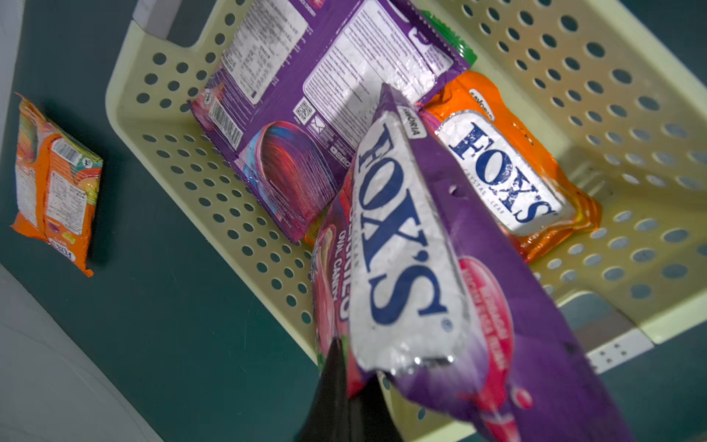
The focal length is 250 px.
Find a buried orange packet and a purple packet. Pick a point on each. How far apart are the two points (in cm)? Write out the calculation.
Buried orange packet: at (541, 209), depth: about 15.4 cm
Purple packet: at (403, 302), depth: about 6.3 cm
Difference across the image: about 10.8 cm
Depth difference = 15.4 - 6.3 = 9.1 cm
Distance = sqrt(difference across the image^2 + depth difference^2) = sqrt(10.8^2 + 9.1^2) = 14.1 cm
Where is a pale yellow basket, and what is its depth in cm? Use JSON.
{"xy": [602, 93], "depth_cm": 11.5}
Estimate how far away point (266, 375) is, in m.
0.287
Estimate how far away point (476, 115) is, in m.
0.148
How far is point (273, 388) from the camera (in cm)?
28.8
